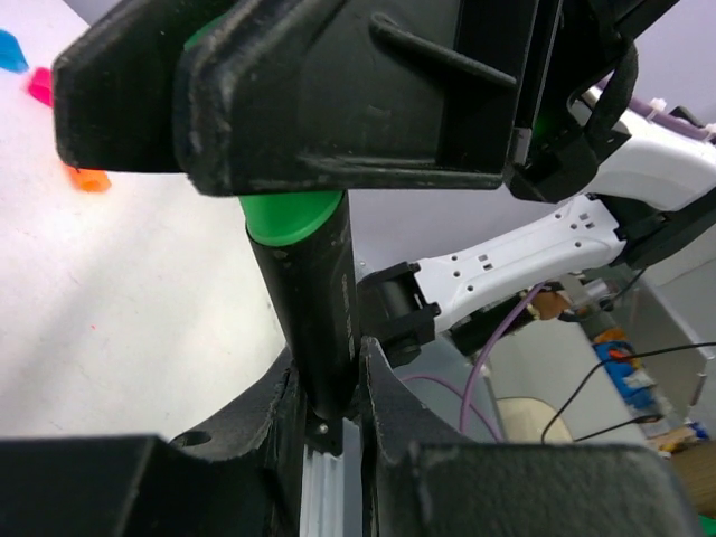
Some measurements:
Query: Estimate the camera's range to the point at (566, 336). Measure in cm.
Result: 196.6 centimeters
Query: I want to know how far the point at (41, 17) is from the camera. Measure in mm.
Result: 426 millimeters
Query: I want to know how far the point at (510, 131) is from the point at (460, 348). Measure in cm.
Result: 84.7 centimeters
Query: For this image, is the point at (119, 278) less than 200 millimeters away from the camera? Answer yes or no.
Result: no
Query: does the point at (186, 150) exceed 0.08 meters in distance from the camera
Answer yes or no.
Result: no
